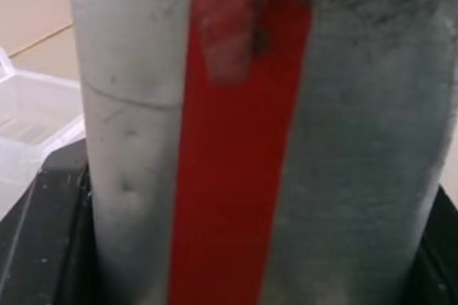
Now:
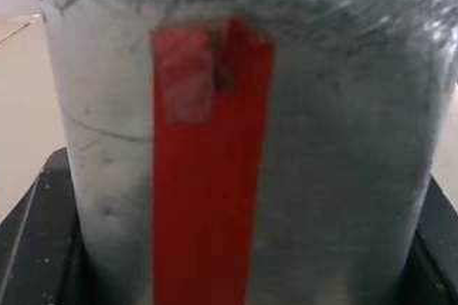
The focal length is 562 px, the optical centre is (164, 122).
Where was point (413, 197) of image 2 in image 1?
on the gripper
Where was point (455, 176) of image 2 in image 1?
out of view
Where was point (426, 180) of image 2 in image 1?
on the gripper
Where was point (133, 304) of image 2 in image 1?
on the gripper
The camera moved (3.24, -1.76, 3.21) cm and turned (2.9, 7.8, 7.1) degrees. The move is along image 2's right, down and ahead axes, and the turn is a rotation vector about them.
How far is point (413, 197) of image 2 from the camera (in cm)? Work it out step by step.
In image 1: it moves with the camera, so can't triangulate
Depth by eye ≈ 6.0 cm
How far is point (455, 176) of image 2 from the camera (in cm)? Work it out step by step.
In image 1: out of view, so can't triangulate
Depth by eye ≈ 27.6 cm
